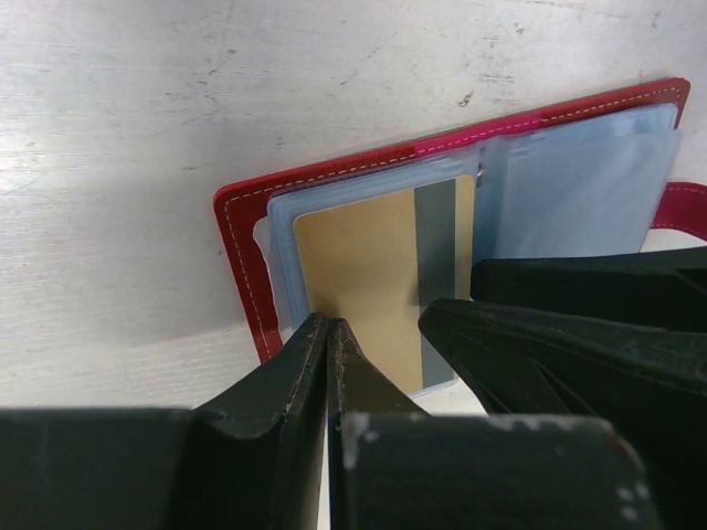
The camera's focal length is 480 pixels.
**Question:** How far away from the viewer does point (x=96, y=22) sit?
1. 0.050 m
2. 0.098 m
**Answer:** 2.

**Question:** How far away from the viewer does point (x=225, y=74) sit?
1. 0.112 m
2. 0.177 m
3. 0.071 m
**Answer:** 1.

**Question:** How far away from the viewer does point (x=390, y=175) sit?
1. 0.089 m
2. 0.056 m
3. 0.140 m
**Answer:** 3.

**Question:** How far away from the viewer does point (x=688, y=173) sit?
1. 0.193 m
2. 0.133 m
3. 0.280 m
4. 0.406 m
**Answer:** 1.

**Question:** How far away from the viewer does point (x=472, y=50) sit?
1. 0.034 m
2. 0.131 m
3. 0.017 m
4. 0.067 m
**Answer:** 2.

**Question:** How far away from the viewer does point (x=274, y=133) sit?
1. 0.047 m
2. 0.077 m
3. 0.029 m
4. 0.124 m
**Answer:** 4.

